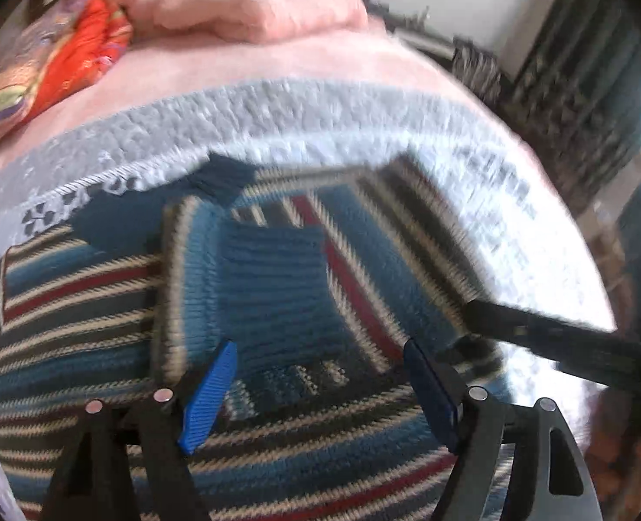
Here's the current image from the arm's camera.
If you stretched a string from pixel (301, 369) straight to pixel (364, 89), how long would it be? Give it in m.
0.412
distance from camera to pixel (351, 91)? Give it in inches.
13.6
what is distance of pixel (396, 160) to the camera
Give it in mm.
223
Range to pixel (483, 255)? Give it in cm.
24.4
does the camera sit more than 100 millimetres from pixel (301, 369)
Yes.
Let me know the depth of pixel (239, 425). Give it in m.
0.136
